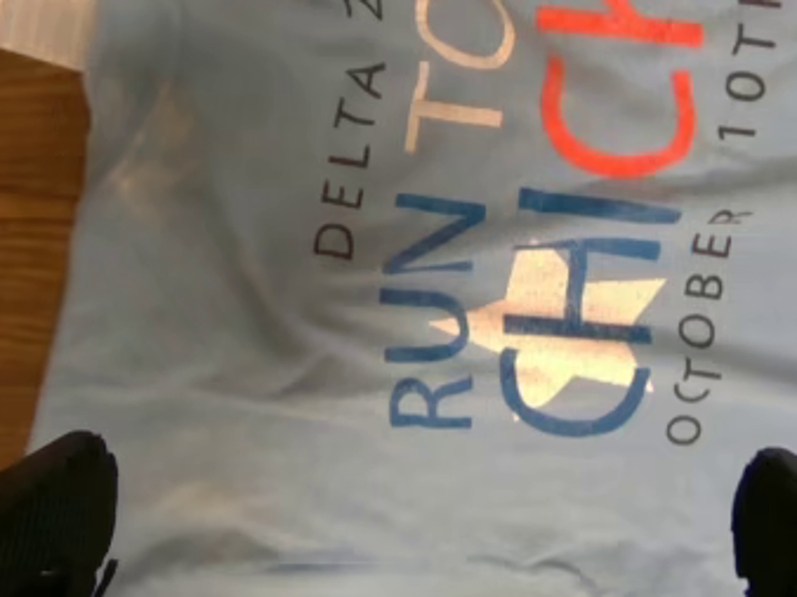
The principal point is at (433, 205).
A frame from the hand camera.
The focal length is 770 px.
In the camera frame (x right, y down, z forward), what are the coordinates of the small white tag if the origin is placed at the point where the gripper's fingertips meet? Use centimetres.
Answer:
[-12.6, -9.6, 15.0]
